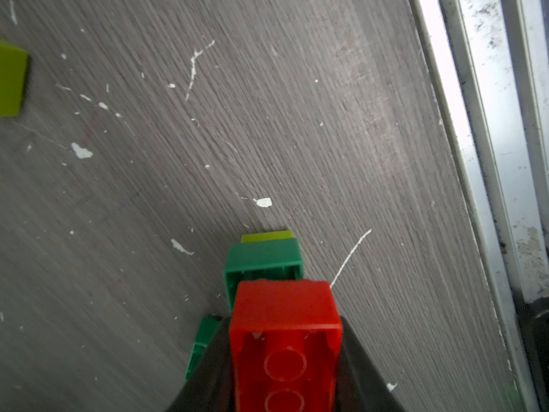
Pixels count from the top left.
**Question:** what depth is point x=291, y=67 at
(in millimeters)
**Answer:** 130

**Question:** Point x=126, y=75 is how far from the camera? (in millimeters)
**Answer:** 128

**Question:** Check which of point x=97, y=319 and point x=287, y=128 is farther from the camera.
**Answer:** point x=97, y=319

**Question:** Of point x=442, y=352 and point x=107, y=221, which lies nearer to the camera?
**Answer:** point x=107, y=221

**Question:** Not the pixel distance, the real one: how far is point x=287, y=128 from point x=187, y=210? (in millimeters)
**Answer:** 76

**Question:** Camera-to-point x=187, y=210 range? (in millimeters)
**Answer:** 154

